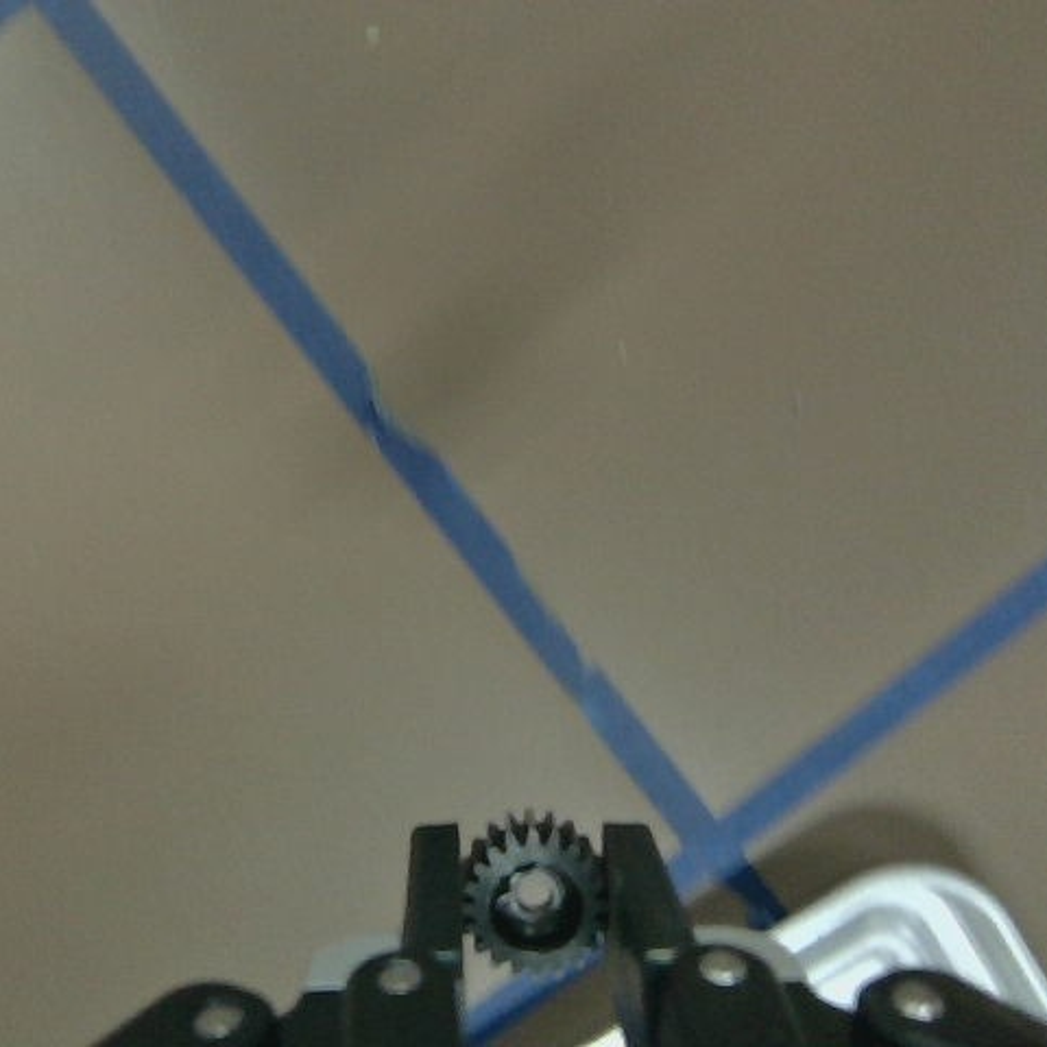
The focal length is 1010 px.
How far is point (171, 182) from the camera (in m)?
0.218
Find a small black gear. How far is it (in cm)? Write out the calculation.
Pixel: (531, 895)
Edge pixels: (533, 819), (533, 971)
Size in the image = 971 − 819 = 152 px
Real size ≈ 2.0 cm
Depth = focal length × real size ÷ size in the image = 1010 × 2.0 ÷ 152 = 13.3 cm
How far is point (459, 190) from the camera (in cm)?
21.9
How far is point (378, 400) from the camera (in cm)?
22.5
